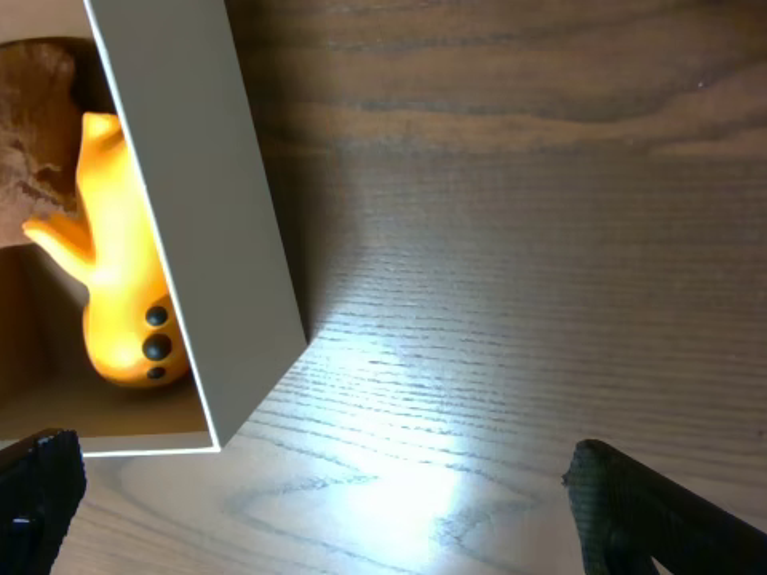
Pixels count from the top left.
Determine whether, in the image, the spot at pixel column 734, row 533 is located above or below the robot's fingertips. below
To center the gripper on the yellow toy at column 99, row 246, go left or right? left
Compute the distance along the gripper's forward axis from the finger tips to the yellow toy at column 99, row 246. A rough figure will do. approx. 0.15 m
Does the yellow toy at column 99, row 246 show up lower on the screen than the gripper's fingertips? no
